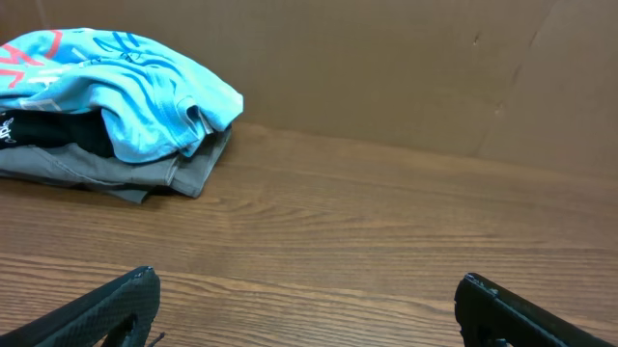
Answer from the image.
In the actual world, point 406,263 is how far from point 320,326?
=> 5.2 inches or so.
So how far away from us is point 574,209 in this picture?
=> 20.5 inches or so.
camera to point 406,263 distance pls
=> About 13.7 inches from the camera.
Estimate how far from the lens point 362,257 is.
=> Point 362,257 sits about 13.6 inches away.
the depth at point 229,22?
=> Looks like 20.2 inches.
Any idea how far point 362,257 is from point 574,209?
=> My estimate is 16.7 inches.
